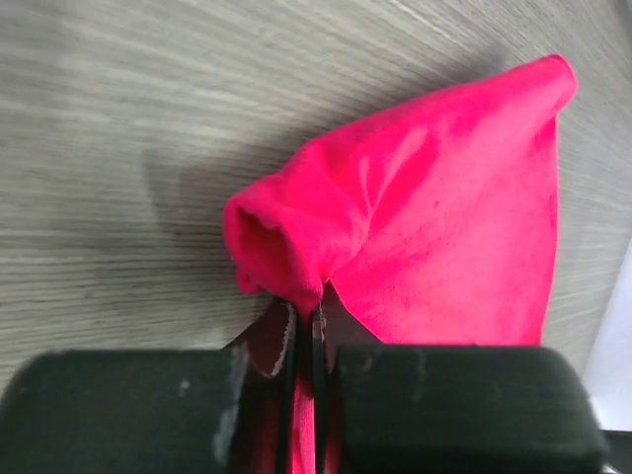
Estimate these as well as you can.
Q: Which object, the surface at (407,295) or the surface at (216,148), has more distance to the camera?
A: the surface at (407,295)
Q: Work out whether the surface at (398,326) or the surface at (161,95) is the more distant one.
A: the surface at (398,326)
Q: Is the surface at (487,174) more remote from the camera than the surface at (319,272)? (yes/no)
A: yes
